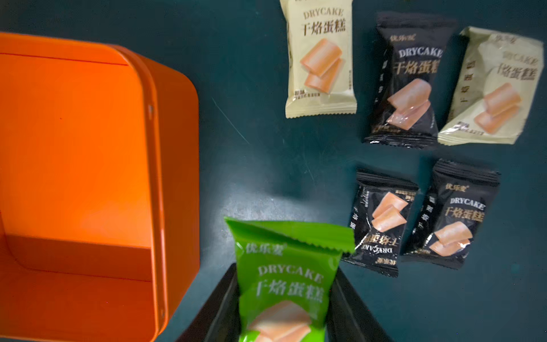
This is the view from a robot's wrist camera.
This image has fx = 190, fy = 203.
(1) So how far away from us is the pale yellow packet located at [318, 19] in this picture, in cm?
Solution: It's 13.3 centimetres away.
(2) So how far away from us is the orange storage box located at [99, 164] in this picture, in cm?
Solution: It's 16.9 centimetres away.
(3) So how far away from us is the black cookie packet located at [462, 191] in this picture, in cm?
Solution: It's 15.5 centimetres away.
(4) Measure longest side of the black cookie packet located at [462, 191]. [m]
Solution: I'd guess 0.087 metres.
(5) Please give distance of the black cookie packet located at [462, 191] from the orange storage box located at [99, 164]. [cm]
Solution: They're about 30.8 centimetres apart.
